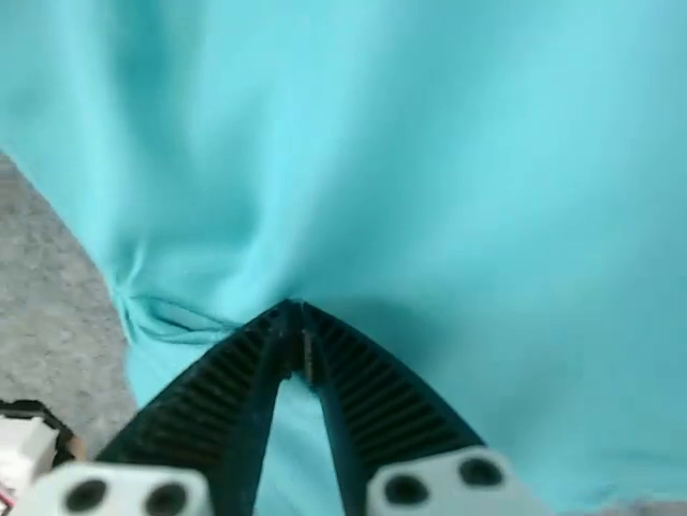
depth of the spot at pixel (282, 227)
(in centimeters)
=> Its depth is about 12.1 centimeters.
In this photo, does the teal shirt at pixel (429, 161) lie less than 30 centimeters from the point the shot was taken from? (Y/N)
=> Y
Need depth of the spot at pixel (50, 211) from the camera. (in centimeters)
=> It's roughly 13.2 centimeters from the lens.
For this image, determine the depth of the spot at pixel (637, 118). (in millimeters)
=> Estimated at 101 millimeters.
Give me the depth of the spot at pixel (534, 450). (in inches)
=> 5.7 inches from the camera.
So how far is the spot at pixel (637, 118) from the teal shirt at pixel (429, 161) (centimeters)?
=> Straight line: 4.2 centimeters.
